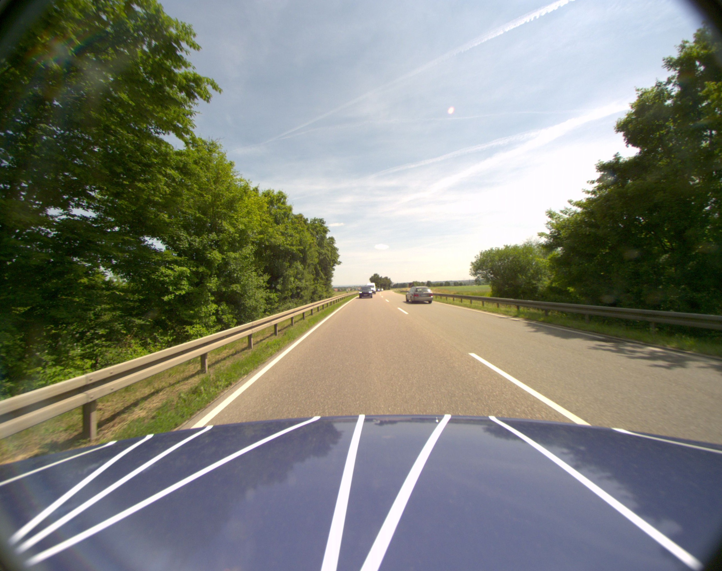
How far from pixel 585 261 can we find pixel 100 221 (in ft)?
55.2

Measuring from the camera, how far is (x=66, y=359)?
4925 mm

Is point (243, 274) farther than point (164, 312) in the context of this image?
Yes

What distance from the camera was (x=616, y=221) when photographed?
383 inches

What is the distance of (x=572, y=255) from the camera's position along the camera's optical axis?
11.6 metres

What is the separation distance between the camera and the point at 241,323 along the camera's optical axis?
34.9ft

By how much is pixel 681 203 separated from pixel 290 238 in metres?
17.5

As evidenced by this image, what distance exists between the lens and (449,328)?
31.5ft

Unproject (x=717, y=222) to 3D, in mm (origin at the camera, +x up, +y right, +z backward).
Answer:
(1723, 9372, -6687)

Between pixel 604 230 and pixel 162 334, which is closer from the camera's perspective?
pixel 162 334

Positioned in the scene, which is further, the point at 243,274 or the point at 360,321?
the point at 360,321

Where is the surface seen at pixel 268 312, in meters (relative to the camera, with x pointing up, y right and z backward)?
(-1.34, -5.29, -14.28)

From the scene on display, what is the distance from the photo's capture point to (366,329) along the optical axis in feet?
32.2

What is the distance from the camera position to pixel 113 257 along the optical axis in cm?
608

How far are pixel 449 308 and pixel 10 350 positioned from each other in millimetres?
18073

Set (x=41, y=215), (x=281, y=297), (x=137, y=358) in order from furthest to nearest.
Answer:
1. (x=281, y=297)
2. (x=137, y=358)
3. (x=41, y=215)

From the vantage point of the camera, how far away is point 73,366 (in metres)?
5.21

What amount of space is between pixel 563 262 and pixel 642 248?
112 inches

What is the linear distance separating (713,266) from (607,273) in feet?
9.95

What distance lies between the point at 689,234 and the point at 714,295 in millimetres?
2614

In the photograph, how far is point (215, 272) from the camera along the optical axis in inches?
374

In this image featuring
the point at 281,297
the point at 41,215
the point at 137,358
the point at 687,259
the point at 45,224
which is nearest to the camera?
the point at 41,215

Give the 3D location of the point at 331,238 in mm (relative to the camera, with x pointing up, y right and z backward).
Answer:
(5674, -3530, -28916)
